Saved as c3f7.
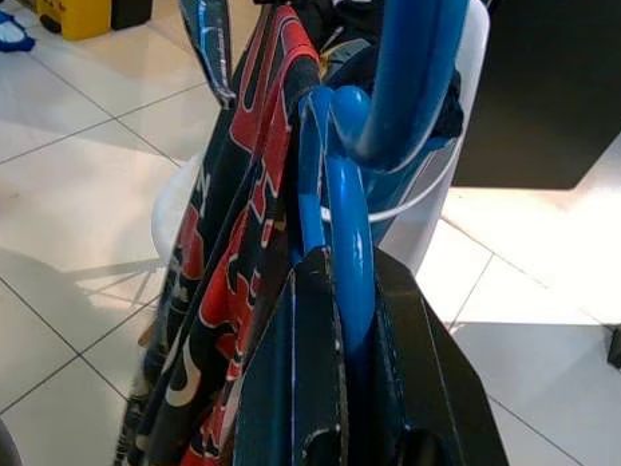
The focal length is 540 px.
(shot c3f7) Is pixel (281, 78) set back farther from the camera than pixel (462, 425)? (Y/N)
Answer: Y
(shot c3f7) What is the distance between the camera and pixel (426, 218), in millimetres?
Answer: 851 mm
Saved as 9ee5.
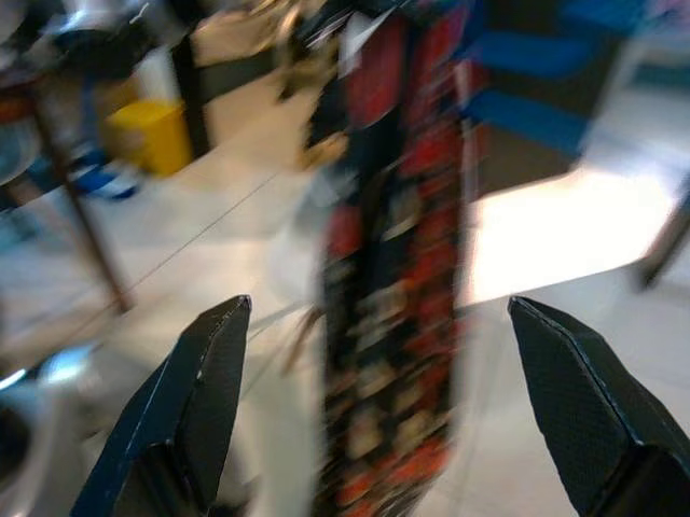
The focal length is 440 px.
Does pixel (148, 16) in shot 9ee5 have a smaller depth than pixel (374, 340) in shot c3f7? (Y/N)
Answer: N
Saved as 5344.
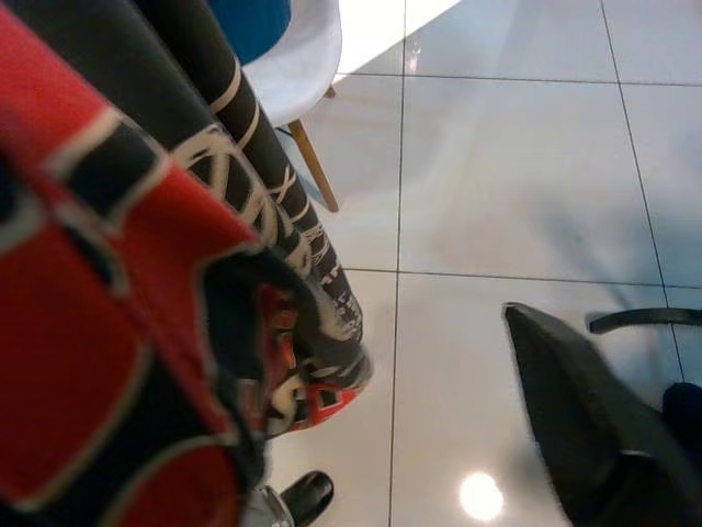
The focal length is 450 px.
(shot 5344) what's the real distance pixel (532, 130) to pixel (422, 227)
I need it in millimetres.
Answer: 328 mm
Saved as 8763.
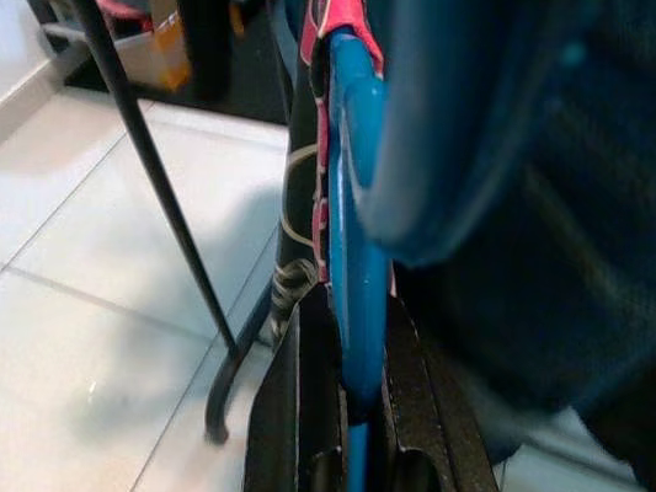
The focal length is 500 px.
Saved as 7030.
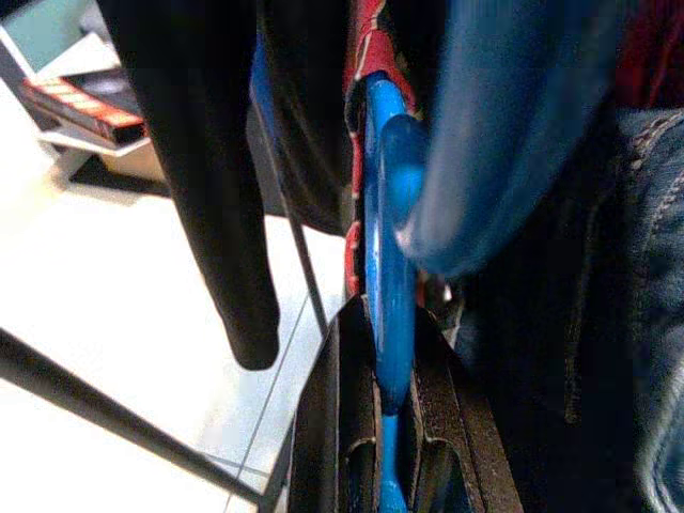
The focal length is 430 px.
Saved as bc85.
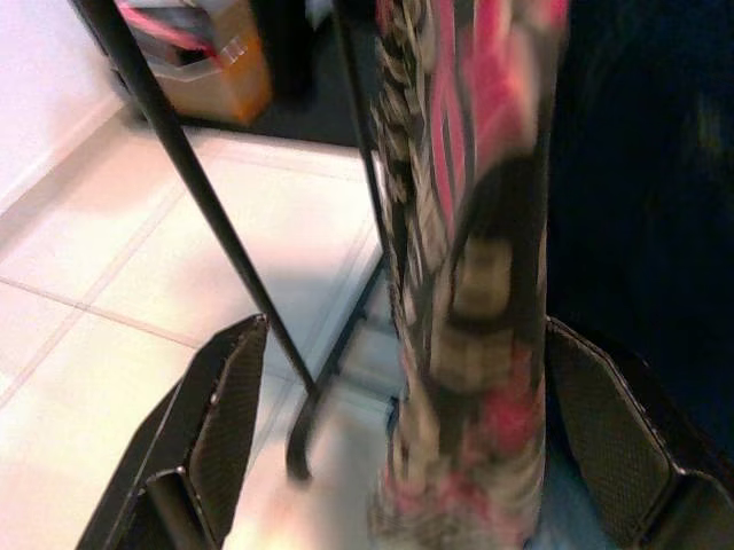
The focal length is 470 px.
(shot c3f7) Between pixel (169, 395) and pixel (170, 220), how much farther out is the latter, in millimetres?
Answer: 562 mm
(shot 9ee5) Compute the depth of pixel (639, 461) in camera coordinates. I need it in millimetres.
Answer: 67 mm
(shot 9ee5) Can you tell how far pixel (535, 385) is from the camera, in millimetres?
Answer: 102 mm
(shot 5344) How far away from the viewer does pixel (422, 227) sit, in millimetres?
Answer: 886 mm
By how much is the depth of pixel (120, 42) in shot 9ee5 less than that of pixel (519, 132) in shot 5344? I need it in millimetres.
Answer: 567 mm
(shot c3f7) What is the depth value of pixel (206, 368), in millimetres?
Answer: 233 mm
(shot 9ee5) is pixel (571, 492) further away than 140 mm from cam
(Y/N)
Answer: N
